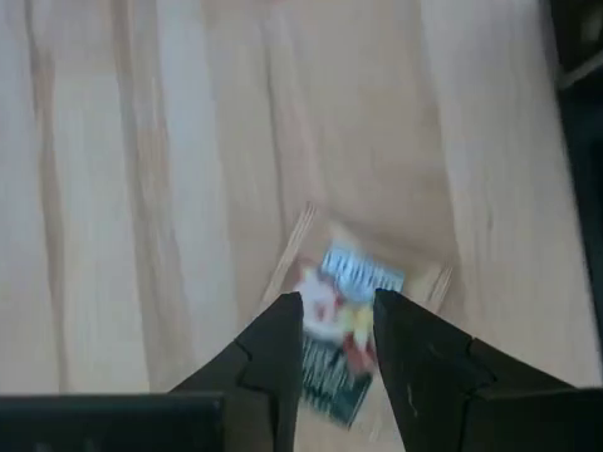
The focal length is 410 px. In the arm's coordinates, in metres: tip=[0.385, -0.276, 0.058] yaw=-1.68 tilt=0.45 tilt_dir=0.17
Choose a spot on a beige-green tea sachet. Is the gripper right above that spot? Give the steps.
Beige-green tea sachet: at (362, 275)
Spot straight below the gripper: (340, 287)
Error right in the picture ≈ 0.010 m
Error up in the picture ≈ 0.005 m
Picture right, in the arm's axes = (cos(yaw), sin(yaw)) = (cos(-1.68), sin(-1.68)) = (-0.109, -0.994)
Picture up, in the arm's axes = (-sin(yaw), cos(yaw)) = (0.994, -0.109)
Move = error right · picture right + error up · picture up = 0.010 · (-0.109, -0.994) + 0.005 · (0.994, -0.109) = (0.004, -0.010) m
Goal = tip + move = (0.385, -0.276) + (0.004, -0.010) = (0.389, -0.286) m
Distance to move = √(0.004² + (-0.010)²) = 0.011 m
Lined up (within 0.02 m)? 0.011 < 0.02, so yes
